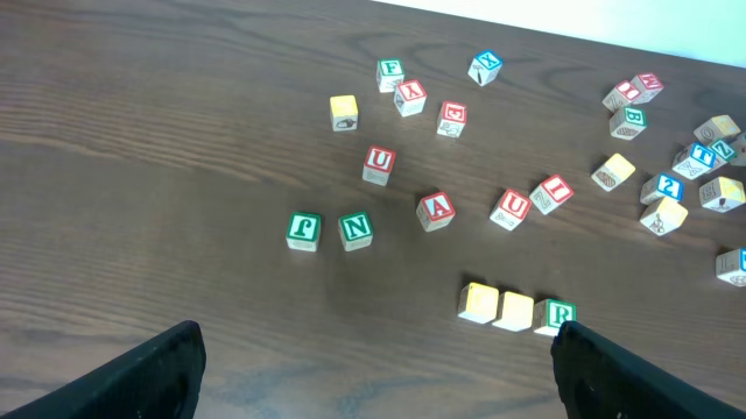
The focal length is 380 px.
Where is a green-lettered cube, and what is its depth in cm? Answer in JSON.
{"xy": [304, 228], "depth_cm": 38.3}
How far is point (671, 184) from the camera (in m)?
0.454
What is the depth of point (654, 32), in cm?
57.9
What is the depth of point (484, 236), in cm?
43.2
